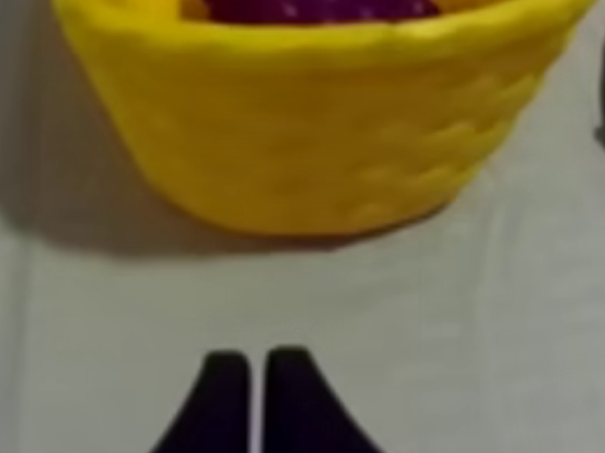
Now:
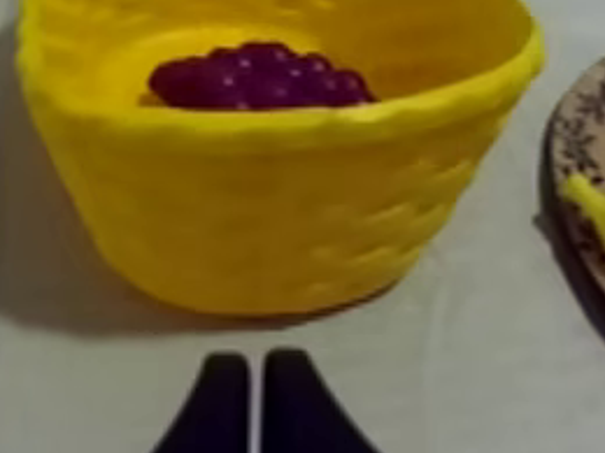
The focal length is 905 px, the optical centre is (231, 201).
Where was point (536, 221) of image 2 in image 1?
[598, 134]
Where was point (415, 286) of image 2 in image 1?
[471, 204]
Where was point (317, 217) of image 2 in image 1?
[371, 138]
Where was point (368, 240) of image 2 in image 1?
[424, 160]
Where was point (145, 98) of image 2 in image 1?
[186, 4]
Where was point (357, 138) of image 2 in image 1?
[416, 56]
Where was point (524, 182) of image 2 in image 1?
[586, 91]
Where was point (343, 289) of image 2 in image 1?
[396, 208]
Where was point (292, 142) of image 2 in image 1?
[344, 63]
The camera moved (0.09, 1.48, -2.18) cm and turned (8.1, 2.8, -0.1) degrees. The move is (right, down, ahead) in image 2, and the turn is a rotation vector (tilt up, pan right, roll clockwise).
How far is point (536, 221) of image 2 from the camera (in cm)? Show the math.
Match in image 1: (598, 134)
Lens distortion: too large to triangulate
Estimated depth ≈ 40.3 cm
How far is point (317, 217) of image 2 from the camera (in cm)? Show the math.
Match in image 1: (371, 138)
Lens distortion: small
Corrected for the turn = (371, 138) rotated by (-8.1, -2.8, 0.1) degrees = (326, 266)
Shift in y = 266 − 217 = 49 px
Pixels from centre = 266 − 201 = 65 px
Depth = (focal length × move down − pixels from centre × move ahead) ÷ shift = (905 × 1.48 − 65 × (-2.18)) ÷ 49 = (1339.4 − (-141.7)) ÷ 49 = 1481.1 ÷ 49 = 30.2 cm
